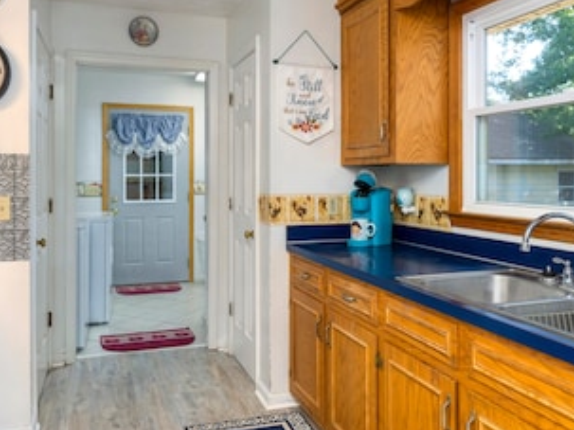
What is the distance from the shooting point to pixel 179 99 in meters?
6.62

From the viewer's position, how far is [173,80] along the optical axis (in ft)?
21.6

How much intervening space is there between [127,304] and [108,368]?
196 centimetres

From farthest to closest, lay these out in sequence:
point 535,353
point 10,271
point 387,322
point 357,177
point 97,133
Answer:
point 97,133 → point 357,177 → point 10,271 → point 387,322 → point 535,353

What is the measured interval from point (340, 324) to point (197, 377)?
1464 millimetres

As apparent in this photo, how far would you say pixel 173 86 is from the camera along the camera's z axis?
6589 mm

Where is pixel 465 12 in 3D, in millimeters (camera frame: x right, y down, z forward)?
(824, -942, 2605)

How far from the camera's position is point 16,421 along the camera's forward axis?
2725 mm

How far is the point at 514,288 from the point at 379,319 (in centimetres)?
51

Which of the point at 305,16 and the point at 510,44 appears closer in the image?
the point at 510,44

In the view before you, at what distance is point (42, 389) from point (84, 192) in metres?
3.24

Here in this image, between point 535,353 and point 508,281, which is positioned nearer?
point 535,353

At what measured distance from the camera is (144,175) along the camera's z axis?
6742mm

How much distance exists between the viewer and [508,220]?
232cm

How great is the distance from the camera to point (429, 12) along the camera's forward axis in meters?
2.68

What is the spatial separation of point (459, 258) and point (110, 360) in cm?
254

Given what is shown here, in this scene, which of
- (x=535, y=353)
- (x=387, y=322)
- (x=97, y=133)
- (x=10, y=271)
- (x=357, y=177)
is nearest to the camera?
(x=535, y=353)

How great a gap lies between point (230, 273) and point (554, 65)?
98.6 inches

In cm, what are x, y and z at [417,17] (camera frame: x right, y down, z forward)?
(62, -93, 266)

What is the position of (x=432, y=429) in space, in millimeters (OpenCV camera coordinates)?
(456, 666, 1818)

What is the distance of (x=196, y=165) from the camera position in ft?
22.8

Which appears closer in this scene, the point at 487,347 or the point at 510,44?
the point at 487,347

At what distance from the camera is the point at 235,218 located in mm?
3857
